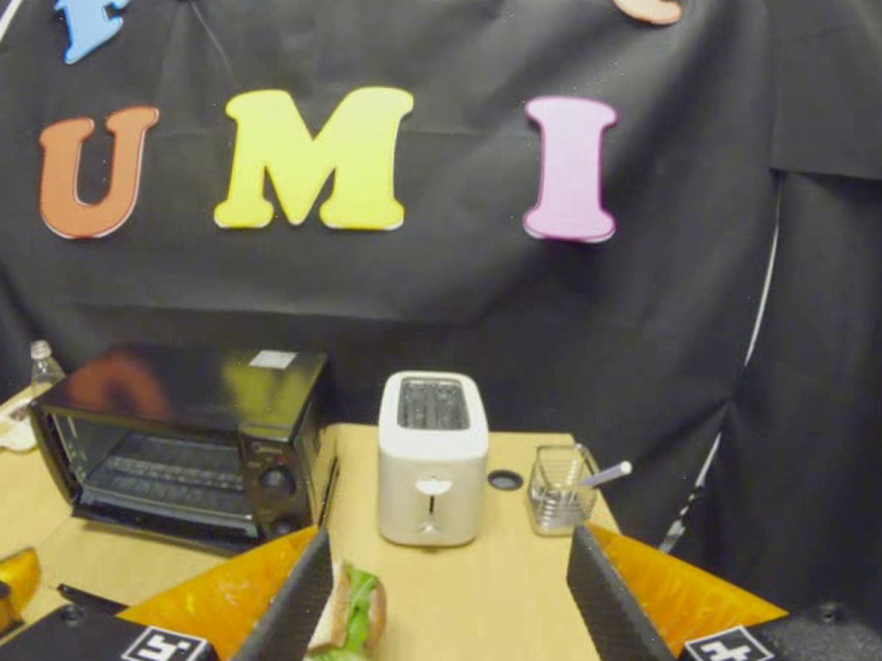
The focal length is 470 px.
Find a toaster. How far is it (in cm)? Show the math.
Position in the image: (432, 438)
Opposite edges: (379, 459), (485, 459)
Span in pixels = 485 - 379 = 106 px
Physical span: about 11.4 cm
Distance = focal length * physical span / span in pixels = 470 * 11.4 / 106 = 50.5 cm
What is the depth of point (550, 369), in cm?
85.4
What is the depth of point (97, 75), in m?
0.615
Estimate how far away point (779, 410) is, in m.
0.738
